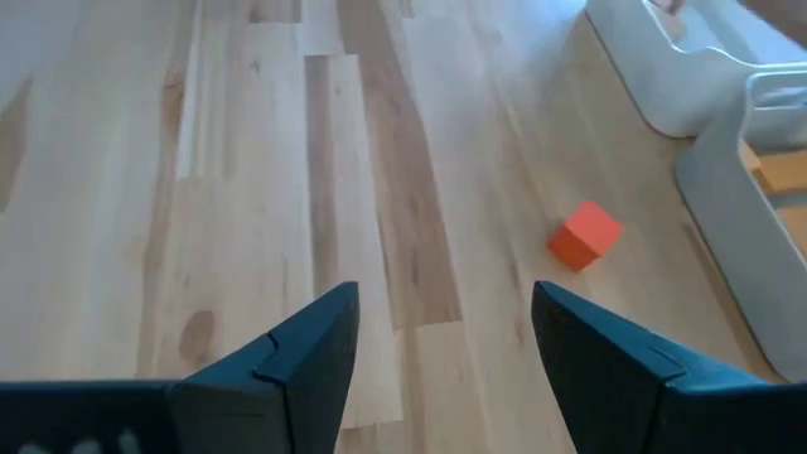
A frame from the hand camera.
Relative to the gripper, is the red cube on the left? no
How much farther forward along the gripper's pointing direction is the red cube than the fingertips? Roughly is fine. approx. 14 centimetres
